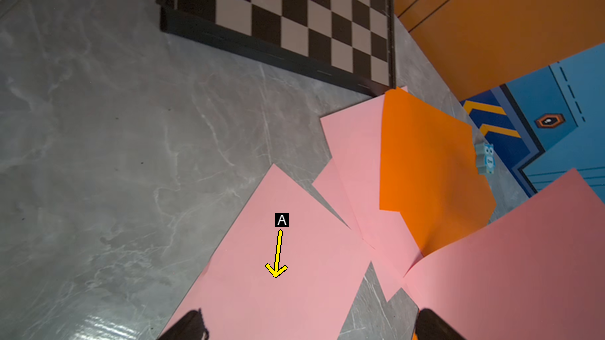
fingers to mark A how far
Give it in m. ~0.195 m.
